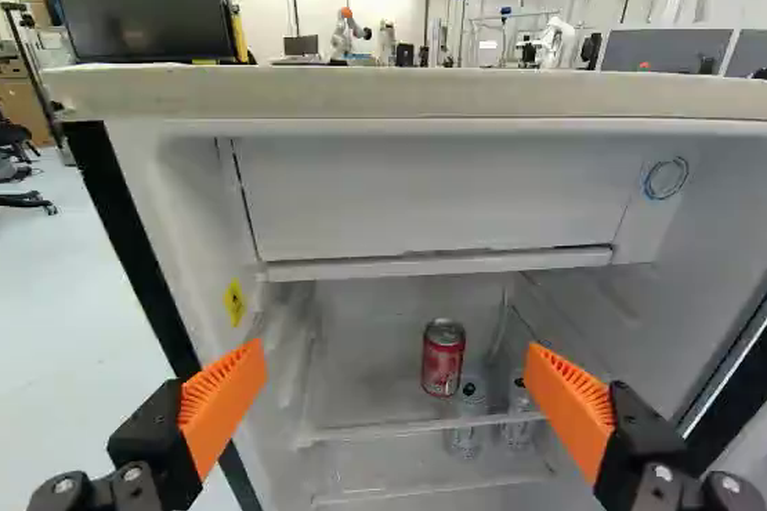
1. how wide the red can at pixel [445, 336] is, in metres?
About 0.052 metres.
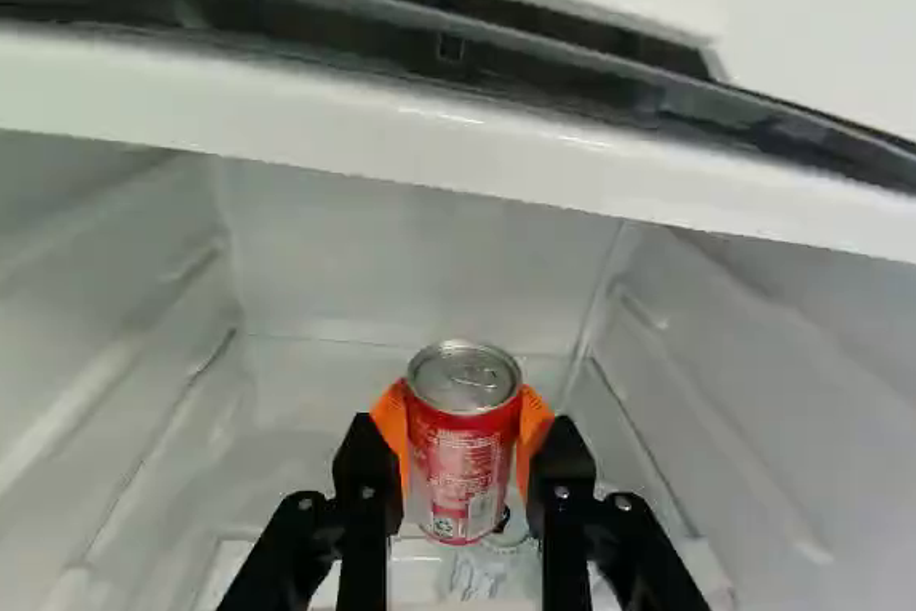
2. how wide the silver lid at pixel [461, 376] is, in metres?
About 0.054 metres.
